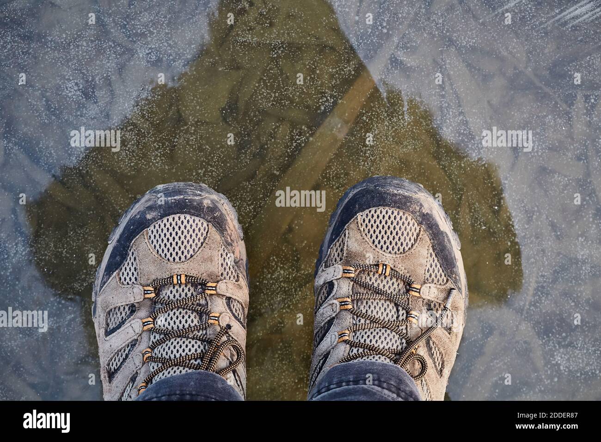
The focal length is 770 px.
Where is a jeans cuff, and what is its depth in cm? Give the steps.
Location: (365, 382)
Opposite edges: (314, 387), (414, 382)
Span in the image = √((414 - 314)² + (387 - 382)²) = 100 px
Real span ≈ 7.1 cm
Depth = focal length · real span / span in the image = 770 · 7.1 / 100 = 54.7 cm
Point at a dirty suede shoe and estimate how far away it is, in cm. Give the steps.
Location: (390, 285)
Opposite edges: (383, 177), (424, 399)
Span in the image = √((424 - 383)² + (399 - 177)²) = 226 px
Real span ≈ 17.7 cm
Depth = focal length · real span / span in the image = 770 · 17.7 / 226 = 60.3 cm
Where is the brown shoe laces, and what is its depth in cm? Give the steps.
Location: (392, 326)
Opposite edges: (356, 264), (423, 377)
Span in the image = √((423 - 356)² + (377 - 264)²) = 131 px
Real span ≈ 10.0 cm
Depth = focal length · real span / span in the image = 770 · 10.0 / 131 = 58.8 cm
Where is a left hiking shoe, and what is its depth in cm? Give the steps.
Location: (173, 291)
Opposite edges: (142, 394), (194, 184)
Span in the image = √((194 - 142)² + (394 - 184)²) = 216 px
Real span ≈ 16.9 cm
Depth = focal length · real span / span in the image = 770 · 16.9 / 216 = 60.2 cm
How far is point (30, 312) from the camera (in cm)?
64.7
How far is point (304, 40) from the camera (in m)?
0.654
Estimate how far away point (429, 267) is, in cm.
60.4
